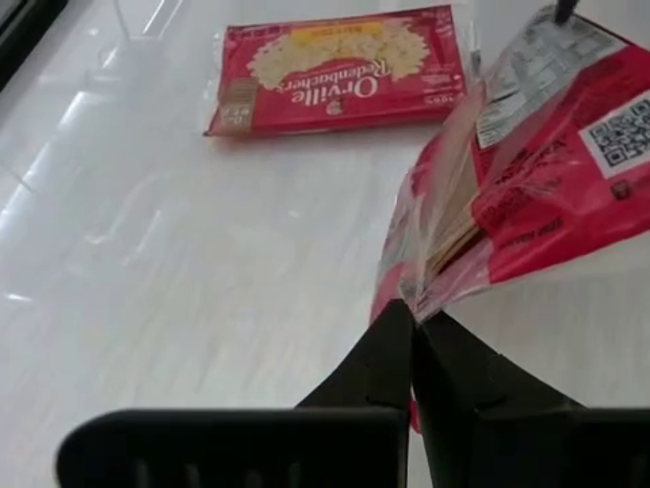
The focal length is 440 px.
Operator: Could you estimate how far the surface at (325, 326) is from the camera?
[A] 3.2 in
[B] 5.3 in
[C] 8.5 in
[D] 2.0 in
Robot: C
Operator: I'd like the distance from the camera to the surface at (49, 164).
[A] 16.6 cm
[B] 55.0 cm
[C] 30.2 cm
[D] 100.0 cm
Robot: C
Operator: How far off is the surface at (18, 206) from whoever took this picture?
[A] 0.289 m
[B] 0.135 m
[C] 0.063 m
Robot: A
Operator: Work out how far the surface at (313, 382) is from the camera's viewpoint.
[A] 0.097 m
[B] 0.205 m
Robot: B
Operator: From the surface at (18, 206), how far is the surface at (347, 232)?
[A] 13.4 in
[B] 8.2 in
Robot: B
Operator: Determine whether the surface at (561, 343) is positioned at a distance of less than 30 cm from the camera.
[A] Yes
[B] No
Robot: A
